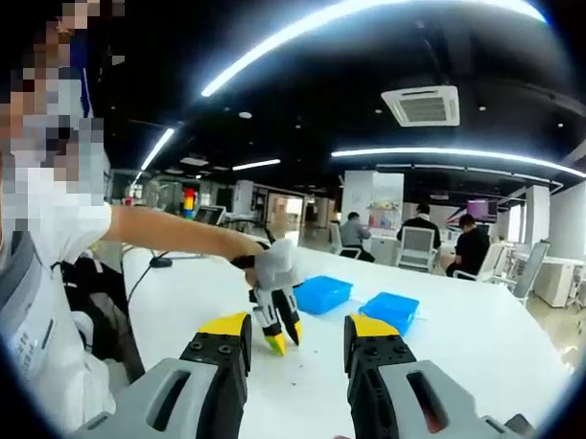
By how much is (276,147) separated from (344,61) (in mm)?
3034

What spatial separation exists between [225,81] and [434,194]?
17.181ft

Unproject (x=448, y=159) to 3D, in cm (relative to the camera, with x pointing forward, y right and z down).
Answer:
(351.1, 356.7, -140.0)

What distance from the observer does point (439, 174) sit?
168.50 inches

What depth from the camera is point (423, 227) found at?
2261 millimetres

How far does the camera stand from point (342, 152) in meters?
4.184

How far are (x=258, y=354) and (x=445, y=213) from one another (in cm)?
550.4

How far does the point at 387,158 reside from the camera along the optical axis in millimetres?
4280

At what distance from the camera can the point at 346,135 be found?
3.530 meters

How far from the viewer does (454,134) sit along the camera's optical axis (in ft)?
7.757

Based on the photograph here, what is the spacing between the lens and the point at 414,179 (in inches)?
179.74

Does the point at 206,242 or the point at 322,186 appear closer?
the point at 206,242

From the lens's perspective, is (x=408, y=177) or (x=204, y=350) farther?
(x=408, y=177)

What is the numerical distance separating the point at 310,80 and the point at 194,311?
2.679 meters

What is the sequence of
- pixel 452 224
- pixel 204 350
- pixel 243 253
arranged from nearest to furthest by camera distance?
pixel 204 350, pixel 243 253, pixel 452 224

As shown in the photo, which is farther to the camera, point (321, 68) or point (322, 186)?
point (322, 186)

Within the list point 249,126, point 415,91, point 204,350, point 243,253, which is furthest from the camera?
point 249,126

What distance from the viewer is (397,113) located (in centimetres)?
214.4

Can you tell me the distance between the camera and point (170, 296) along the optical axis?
0.451m

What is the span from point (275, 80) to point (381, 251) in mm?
3035

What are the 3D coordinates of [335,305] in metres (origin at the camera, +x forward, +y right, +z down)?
(0.529, 0.119, 0.243)

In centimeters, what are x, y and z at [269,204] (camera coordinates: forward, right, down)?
(481.2, -54.8, -35.5)

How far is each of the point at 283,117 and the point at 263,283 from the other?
11.293 ft
